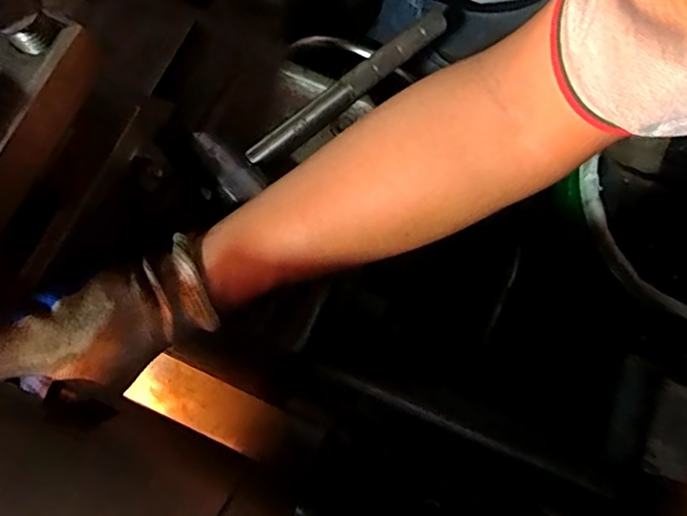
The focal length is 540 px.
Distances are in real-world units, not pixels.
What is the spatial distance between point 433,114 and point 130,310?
0.18 m

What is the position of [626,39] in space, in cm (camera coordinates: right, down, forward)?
(11.0, -8.5, 20.6)

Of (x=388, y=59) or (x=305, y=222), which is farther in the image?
(x=388, y=59)

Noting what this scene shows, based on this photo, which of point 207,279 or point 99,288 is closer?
point 99,288

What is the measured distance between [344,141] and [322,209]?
0.154 feet

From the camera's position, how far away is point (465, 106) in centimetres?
28.6

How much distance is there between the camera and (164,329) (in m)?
0.27

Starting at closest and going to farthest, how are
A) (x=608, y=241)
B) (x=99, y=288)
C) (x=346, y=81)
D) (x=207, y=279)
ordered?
(x=99, y=288) < (x=207, y=279) < (x=346, y=81) < (x=608, y=241)

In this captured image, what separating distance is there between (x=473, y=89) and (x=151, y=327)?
0.21 metres

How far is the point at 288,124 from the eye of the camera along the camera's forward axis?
0.39 m

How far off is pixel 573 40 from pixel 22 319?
0.851 ft

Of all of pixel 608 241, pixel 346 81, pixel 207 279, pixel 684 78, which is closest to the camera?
pixel 684 78

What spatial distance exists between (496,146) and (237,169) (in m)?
0.17

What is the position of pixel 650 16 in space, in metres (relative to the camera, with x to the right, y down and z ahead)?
(0.119, -0.093, 0.206)

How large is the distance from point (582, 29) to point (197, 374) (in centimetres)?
33.8

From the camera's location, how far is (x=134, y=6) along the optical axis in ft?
1.33

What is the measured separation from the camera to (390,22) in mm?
529

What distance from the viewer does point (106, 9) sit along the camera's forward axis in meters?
0.41

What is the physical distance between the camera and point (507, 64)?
0.28 meters

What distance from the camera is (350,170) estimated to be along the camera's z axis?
0.945 ft

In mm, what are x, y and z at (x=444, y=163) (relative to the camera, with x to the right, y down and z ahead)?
(53, -50, 283)

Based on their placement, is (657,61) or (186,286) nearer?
(657,61)

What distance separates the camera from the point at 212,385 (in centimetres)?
41.1
